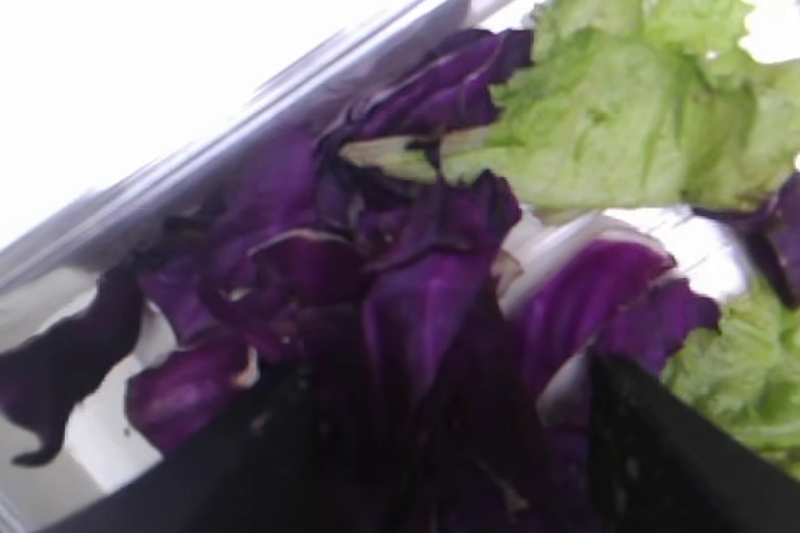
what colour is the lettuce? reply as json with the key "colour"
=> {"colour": "green"}
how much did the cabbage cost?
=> i can't tell what the cabbage cost from a photo.
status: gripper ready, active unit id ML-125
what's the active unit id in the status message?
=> the active unit id is ML-125.
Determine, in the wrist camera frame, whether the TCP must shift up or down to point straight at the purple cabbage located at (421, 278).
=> up
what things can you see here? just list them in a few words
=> purple cabbage, green lettuce, a clear container, dark gripper fingers
